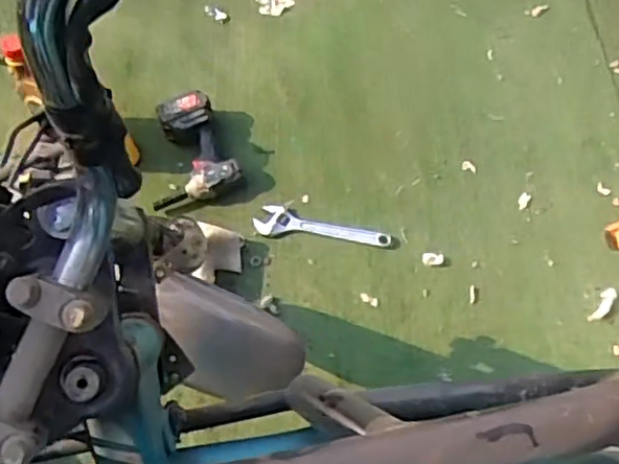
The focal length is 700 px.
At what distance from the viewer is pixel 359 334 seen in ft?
4.685

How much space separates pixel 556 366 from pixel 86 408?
1159mm

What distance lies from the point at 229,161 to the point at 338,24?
18.83 inches

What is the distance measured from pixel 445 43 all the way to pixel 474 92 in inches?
7.36

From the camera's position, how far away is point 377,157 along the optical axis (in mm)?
1598

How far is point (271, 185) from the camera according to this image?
5.187ft

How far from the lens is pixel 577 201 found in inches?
62.04

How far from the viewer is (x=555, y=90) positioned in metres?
1.740

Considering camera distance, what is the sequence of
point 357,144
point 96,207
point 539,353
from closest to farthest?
point 96,207 < point 539,353 < point 357,144

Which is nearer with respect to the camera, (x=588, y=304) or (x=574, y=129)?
(x=588, y=304)

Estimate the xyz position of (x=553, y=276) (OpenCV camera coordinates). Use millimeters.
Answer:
(521, 95, 1485)

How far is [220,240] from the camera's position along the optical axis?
1.506 meters

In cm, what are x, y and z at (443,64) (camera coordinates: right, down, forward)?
(35.0, -43.8, 181.4)

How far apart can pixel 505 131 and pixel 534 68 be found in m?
0.233

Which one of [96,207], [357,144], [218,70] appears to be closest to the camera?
[96,207]

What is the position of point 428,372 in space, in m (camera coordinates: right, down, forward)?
(0.236, 0.280, 1.388)

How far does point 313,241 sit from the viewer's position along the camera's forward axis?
151.3cm

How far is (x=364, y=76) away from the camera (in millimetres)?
1735

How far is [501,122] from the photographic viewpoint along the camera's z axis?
1677 millimetres

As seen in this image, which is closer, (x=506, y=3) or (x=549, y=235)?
(x=549, y=235)

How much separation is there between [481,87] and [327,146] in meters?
0.445

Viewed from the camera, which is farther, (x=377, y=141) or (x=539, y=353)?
(x=377, y=141)

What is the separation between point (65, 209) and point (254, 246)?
1099mm
